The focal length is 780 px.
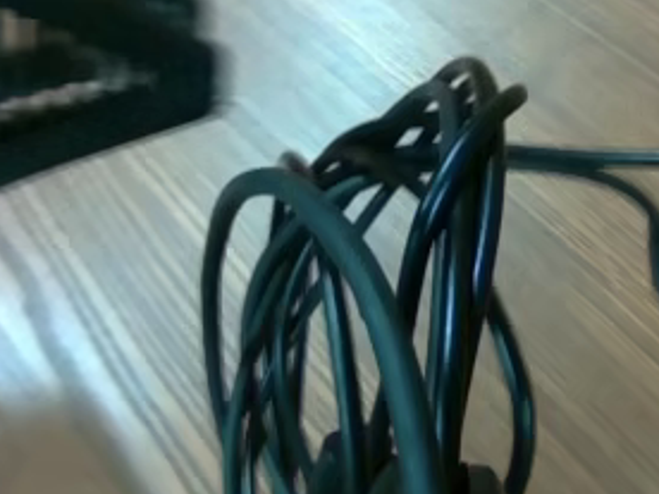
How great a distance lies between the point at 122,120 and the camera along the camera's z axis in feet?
0.507

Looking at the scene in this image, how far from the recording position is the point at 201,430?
0.445 metres

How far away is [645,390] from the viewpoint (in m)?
0.379

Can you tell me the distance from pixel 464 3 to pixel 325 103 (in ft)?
0.345

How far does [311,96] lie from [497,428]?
0.225 m

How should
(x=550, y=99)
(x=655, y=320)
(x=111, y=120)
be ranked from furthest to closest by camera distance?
(x=550, y=99) → (x=655, y=320) → (x=111, y=120)

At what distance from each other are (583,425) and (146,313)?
0.256m

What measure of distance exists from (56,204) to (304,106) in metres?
0.168

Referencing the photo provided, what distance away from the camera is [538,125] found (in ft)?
1.412

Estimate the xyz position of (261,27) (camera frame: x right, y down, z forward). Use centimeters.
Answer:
(-4.2, -14.1, 50.1)

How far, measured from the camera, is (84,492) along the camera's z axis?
45.7 centimetres

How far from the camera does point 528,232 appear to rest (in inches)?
16.41

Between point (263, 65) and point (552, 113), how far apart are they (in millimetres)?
183

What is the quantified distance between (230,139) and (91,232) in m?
0.102

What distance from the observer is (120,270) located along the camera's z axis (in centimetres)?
48.6

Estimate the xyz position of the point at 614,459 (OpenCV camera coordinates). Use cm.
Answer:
(14.3, 10.7, 37.6)

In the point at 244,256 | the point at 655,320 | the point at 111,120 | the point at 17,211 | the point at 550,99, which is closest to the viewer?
the point at 111,120

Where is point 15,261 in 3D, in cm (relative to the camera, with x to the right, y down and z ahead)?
(-19.0, 0.8, 51.0)

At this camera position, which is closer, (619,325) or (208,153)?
(619,325)

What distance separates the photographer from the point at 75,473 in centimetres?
46.1

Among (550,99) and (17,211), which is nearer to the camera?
(550,99)

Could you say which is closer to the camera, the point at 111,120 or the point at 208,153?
the point at 111,120

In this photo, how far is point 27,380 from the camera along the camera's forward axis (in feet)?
1.593
